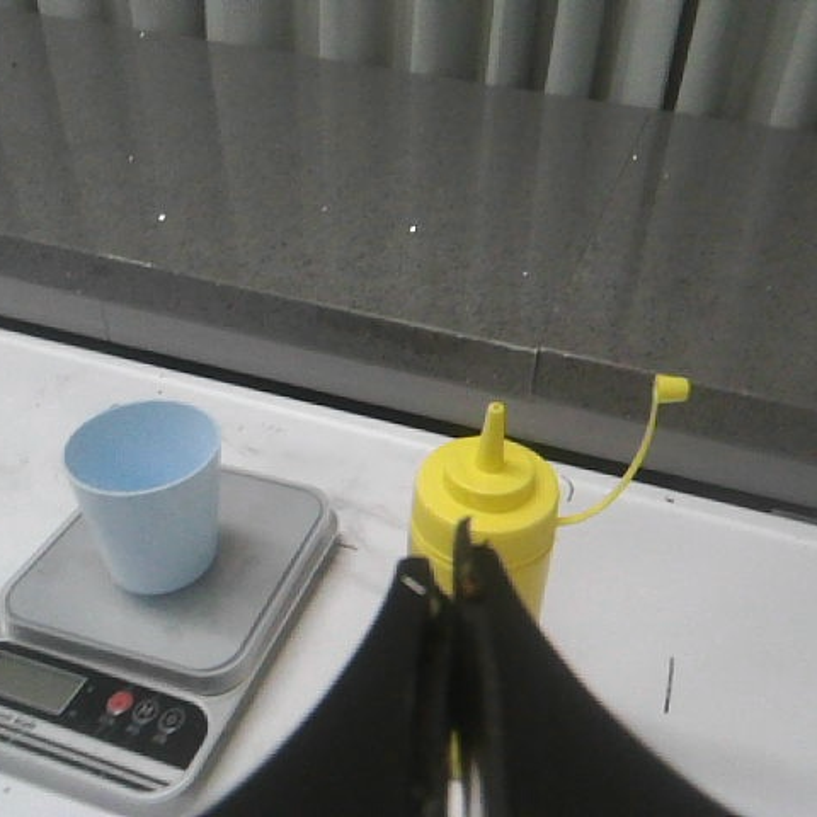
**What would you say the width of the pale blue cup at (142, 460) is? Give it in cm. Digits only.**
6.5

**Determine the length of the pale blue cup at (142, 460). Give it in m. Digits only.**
0.099

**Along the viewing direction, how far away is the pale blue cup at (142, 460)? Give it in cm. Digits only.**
44.6

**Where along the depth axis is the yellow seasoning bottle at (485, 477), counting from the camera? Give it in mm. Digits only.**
348

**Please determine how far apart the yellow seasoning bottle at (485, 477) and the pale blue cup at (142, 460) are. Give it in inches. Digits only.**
8.0

